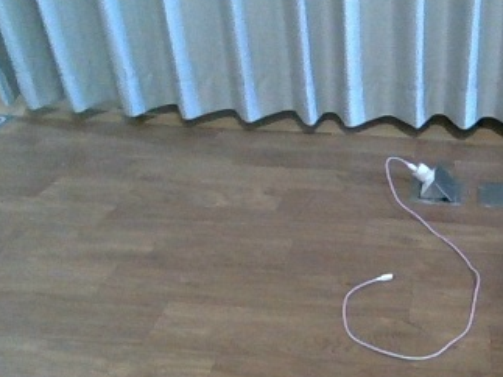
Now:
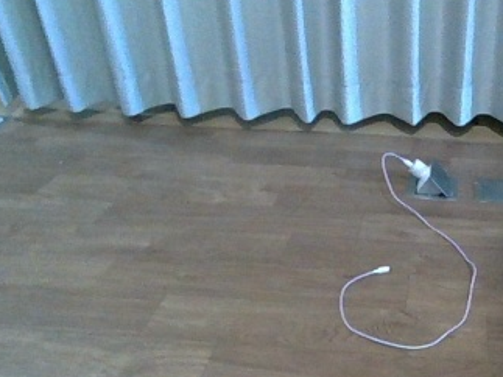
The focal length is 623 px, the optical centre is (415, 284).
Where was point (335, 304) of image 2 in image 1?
[338, 313]
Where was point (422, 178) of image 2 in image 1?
[426, 182]
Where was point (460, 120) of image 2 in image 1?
[464, 123]
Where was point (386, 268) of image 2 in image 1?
[390, 276]
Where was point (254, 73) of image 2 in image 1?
[257, 75]
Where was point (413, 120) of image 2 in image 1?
[417, 123]
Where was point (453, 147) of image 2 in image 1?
[458, 149]
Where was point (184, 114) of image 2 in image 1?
[186, 115]
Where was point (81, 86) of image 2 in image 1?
[83, 85]
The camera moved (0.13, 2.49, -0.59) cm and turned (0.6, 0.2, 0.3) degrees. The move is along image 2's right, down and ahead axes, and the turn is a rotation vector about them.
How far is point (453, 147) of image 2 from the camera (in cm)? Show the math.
Match in image 1: (458, 149)
Lens distortion: small
Without the rotation = (458, 149) rotated by (-0.6, -0.2, -0.3) degrees = (455, 156)
Disparity in y = 156 − 147 = 9 px, too small to triangulate
Depth ≈ 166.2 cm
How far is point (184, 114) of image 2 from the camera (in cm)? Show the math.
Match in image 1: (186, 115)
Lens distortion: small
Without the rotation = (186, 115) rotated by (-0.6, -0.2, -0.3) degrees = (183, 123)
Disparity in y = 123 − 114 = 9 px, too small to triangulate
Depth ≈ 169.4 cm
